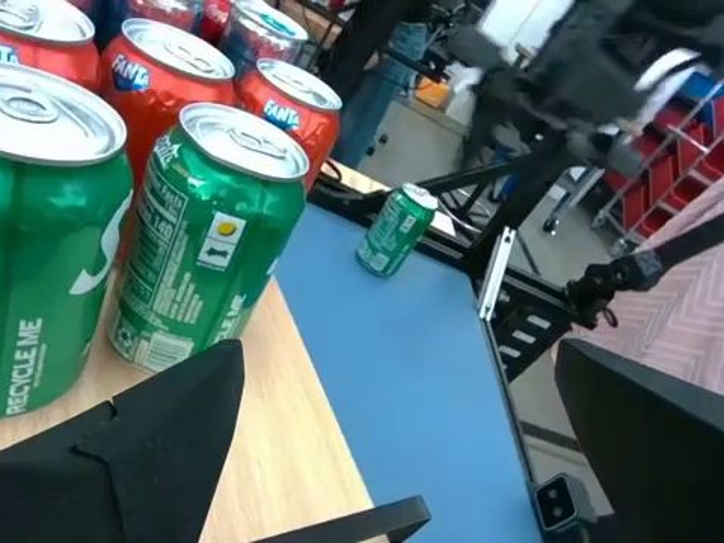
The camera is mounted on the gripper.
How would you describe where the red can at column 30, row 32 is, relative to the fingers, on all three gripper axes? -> In gripper coordinates, the offset from the fingertips to the red can at column 30, row 32 is 0.133 m left, 0.080 m up and 0.105 m forward.
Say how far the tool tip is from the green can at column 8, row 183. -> The distance from the fingertips to the green can at column 8, row 183 is 0.120 m.
